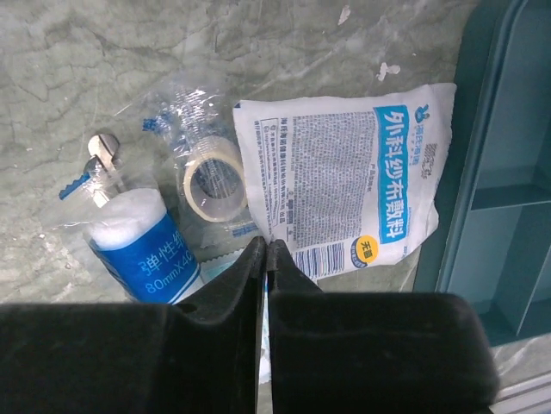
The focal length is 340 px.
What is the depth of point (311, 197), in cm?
16.0
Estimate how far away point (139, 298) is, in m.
0.137
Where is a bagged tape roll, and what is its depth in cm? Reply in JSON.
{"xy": [213, 181], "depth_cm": 15.5}
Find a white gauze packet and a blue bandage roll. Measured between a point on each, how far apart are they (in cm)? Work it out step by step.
White gauze packet: pixel (344, 172), depth ≈ 16.2 cm
Blue bandage roll: pixel (142, 242), depth ≈ 12.5 cm
Offset in the image plane ≈ 8.7 cm
Depth offset = 16.2 - 12.5 = 3.7 cm
Total distance = √(offset in the image plane² + depth offset²) = √(8.7² + 3.7²) = 9.5 cm
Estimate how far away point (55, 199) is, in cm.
14.5
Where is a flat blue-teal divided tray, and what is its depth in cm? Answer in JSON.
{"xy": [499, 172], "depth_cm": 20.1}
